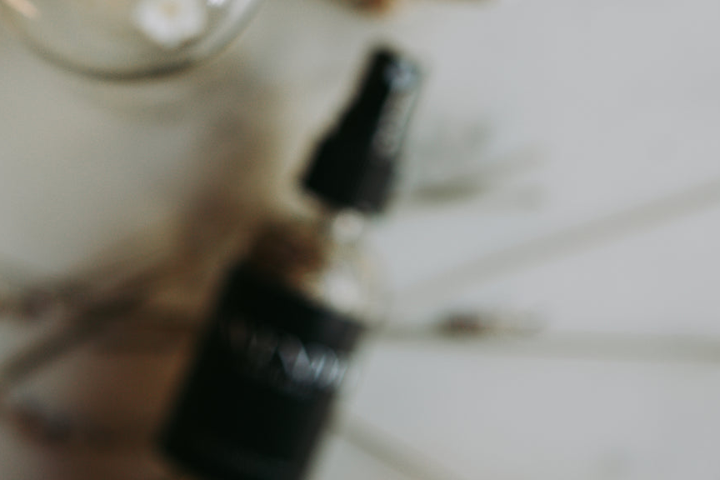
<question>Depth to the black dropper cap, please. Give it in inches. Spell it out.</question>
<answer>Nine inches</answer>
